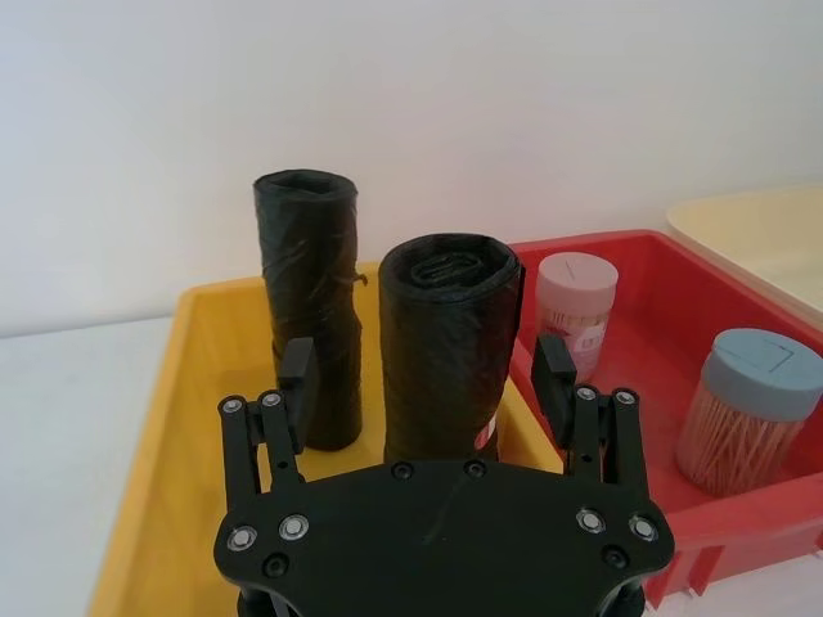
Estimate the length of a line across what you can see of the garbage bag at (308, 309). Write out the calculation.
Actual size ≈ 4.4 cm
Opposite edges: (270, 311), (352, 308)
Size in pixels = √((352 - 270)² + (311 - 308)²) = 82 px
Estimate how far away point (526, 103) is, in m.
0.434
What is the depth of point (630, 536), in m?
0.102
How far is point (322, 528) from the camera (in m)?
0.105
